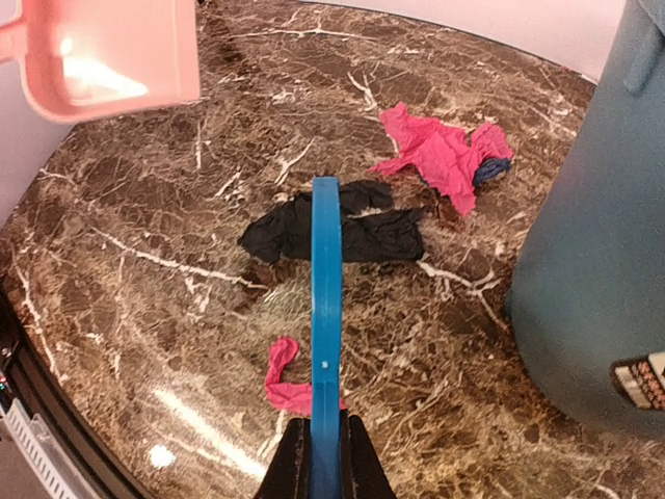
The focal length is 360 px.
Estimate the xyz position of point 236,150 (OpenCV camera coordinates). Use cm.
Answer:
(-10.4, -12.0, 40.9)

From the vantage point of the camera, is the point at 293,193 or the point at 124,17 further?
the point at 293,193

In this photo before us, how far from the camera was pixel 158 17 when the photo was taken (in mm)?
193

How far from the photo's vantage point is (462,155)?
0.320m

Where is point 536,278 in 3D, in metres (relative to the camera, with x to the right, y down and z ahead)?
(0.132, 0.017, 0.193)

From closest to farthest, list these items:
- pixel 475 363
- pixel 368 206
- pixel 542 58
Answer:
pixel 475 363 < pixel 368 206 < pixel 542 58

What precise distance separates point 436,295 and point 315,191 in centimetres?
22.3

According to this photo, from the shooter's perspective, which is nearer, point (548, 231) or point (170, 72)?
point (548, 231)

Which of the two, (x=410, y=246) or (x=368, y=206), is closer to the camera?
(x=410, y=246)

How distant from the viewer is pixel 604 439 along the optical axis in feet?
0.700

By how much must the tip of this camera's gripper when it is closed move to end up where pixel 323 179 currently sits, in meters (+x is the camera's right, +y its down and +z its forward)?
(0.000, -0.074, 0.018)

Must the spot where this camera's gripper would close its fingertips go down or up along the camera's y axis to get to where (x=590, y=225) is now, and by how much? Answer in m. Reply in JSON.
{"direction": "up", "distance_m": 0.062}

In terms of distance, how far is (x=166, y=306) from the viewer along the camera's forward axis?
1.123ft

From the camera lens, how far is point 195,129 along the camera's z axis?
44.2 centimetres

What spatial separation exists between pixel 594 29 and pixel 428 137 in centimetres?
32.3

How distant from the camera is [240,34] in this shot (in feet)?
1.737

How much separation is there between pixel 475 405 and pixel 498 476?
0.218ft

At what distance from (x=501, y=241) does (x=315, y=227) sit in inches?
10.64

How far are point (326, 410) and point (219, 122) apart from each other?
43.2 cm

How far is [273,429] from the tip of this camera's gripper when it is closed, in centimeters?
21.3

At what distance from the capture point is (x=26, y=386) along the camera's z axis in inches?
13.11

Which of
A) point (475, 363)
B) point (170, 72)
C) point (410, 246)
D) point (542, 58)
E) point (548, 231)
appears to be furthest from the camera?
point (542, 58)

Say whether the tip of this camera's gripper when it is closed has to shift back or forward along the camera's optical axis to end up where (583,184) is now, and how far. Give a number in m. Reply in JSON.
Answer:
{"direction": "forward", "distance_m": 0.031}

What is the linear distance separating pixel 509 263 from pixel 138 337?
37.5 cm

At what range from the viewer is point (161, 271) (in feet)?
1.182

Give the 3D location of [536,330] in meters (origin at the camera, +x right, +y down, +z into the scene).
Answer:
(0.137, 0.051, 0.197)

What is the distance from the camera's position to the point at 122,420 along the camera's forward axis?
299 millimetres
